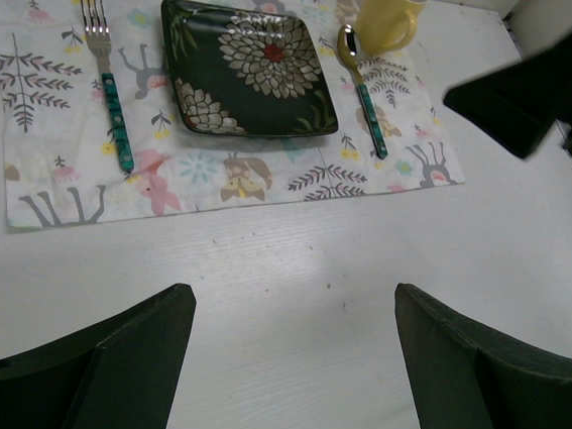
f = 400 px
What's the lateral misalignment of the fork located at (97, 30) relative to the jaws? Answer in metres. 0.227 to the left
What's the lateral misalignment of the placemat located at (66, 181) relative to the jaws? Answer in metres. 0.220 to the left
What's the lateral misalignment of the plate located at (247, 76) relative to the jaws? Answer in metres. 0.067 to the left
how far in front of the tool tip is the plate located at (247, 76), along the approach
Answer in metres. 0.392
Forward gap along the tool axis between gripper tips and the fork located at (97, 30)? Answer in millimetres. 382
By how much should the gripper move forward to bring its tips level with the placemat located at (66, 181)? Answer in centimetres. 20.0
